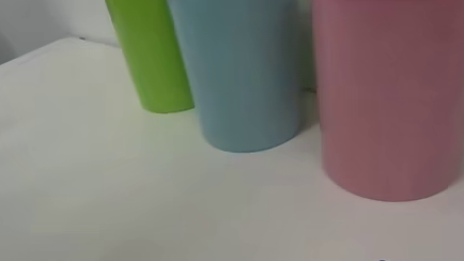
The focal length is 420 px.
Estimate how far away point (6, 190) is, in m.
0.588
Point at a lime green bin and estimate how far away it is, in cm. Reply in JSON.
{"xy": [139, 14], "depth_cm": 59.5}
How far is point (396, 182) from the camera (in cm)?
42.3
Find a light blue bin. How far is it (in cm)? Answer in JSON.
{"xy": [235, 31], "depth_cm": 46.5}
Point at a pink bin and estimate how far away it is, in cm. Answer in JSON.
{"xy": [396, 47], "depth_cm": 34.2}
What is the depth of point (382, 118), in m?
0.386
